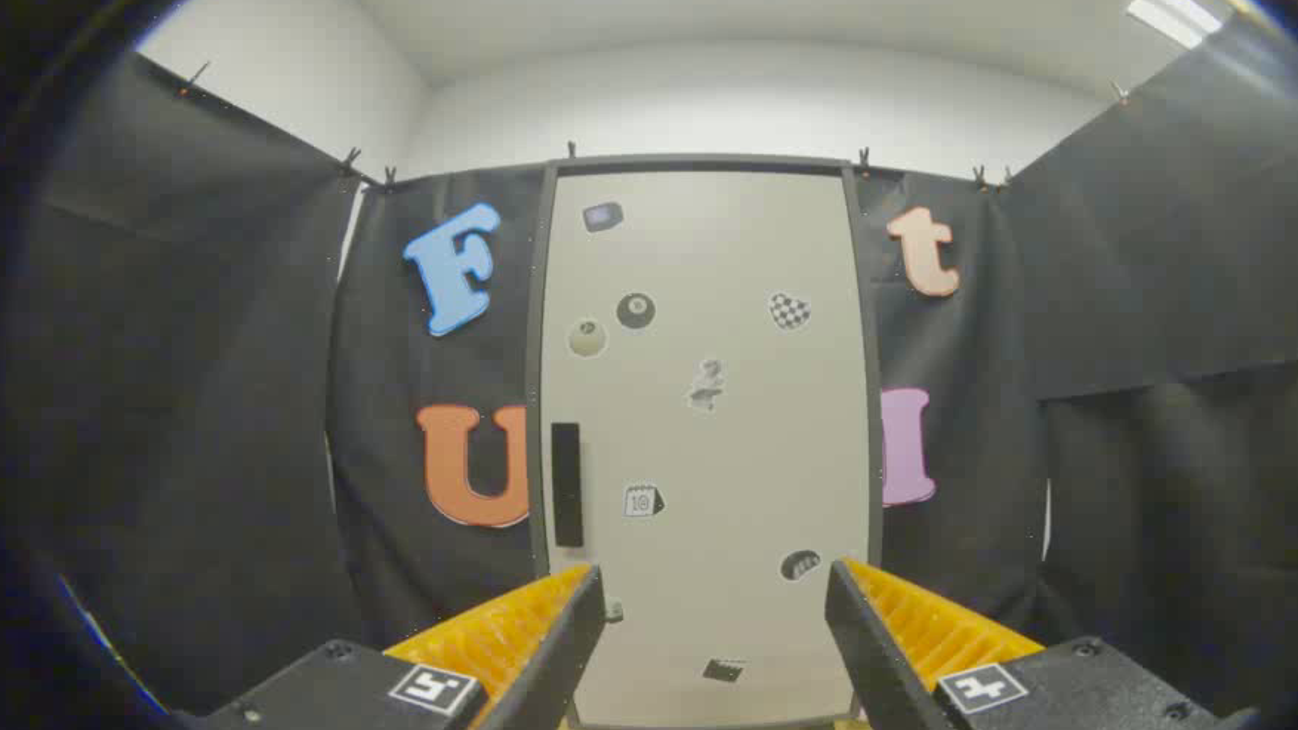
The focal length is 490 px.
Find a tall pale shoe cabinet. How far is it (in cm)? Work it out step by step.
Pixel: (708, 446)
Edge pixels: (548, 446), (881, 446)
Span in pixels = 881 - 548 = 333 px
Real span: about 34.8 cm
Depth = focal length * real span / span in pixels = 490 * 34.8 / 333 = 51.2 cm
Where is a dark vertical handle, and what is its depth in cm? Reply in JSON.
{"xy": [567, 484], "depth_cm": 46.8}
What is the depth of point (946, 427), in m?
1.16
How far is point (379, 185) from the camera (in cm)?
112.8
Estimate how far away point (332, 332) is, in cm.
103.8
